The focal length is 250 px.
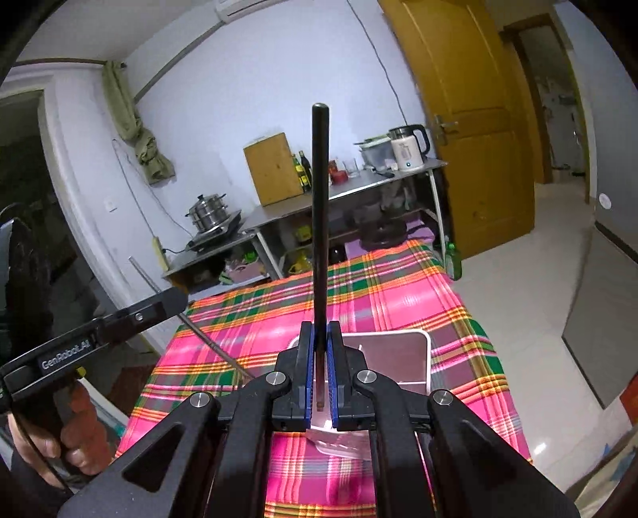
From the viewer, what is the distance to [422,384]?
0.180 meters

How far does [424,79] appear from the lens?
0.942 metres

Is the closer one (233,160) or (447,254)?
(447,254)

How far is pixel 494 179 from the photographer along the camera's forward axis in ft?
3.919

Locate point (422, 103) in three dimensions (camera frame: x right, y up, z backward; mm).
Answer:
(720, 1127, -1291)

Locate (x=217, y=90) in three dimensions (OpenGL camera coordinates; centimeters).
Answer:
(-68.1, 121.8, -126.0)

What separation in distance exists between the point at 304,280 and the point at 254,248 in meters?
0.831

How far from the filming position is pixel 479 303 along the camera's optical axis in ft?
3.796

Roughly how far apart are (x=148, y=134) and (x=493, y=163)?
2.371m

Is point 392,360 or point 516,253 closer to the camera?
point 392,360

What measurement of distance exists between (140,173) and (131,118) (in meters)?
0.423

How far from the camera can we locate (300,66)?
1205 millimetres

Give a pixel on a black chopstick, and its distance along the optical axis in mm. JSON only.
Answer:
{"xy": [319, 207], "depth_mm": 76}

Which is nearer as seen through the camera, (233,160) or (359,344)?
(359,344)

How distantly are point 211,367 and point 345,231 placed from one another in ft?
4.230

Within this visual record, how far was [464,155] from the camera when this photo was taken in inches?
44.70

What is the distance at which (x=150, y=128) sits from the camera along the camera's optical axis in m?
1.321

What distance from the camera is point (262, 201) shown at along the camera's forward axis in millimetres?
1622
